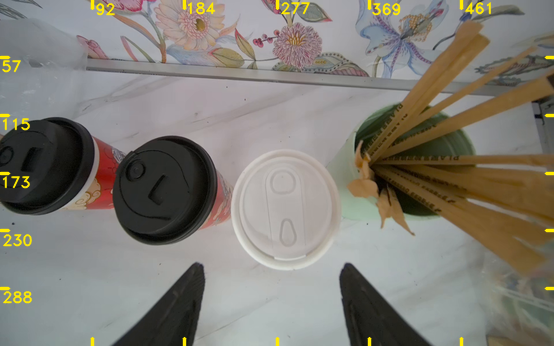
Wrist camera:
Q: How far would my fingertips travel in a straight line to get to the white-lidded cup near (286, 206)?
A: 55 millimeters from the fingertips.
